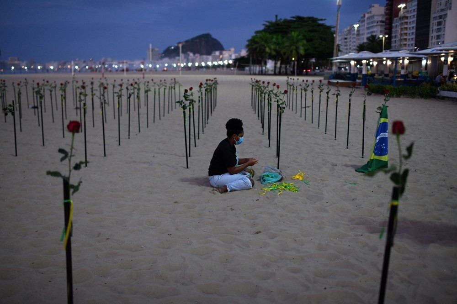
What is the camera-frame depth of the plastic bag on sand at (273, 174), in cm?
571.5
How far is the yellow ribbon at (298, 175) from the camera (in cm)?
600.4
